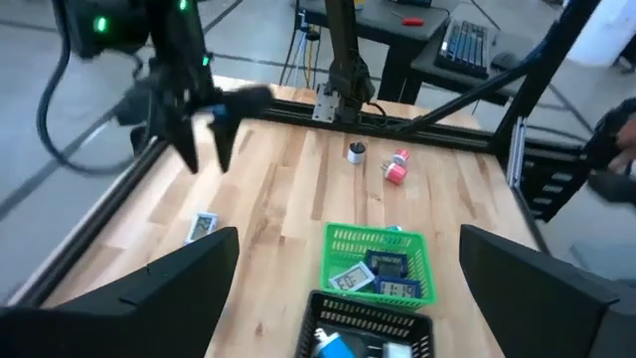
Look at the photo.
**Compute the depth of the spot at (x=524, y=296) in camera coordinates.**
7.7 centimeters.

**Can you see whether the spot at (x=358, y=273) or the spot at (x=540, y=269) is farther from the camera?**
The spot at (x=358, y=273).

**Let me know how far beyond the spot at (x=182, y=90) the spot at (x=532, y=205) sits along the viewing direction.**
49.4 centimeters.

